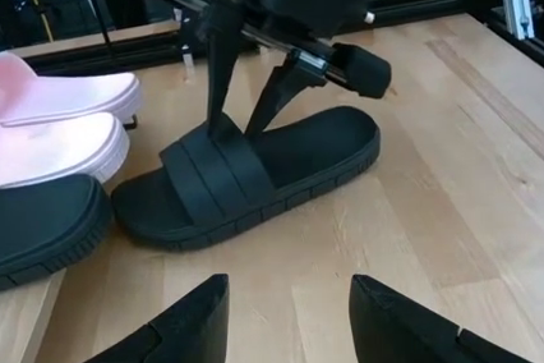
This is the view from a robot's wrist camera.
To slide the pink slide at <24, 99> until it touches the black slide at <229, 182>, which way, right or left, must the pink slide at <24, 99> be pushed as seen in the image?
right
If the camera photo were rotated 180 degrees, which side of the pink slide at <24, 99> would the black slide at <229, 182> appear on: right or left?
left
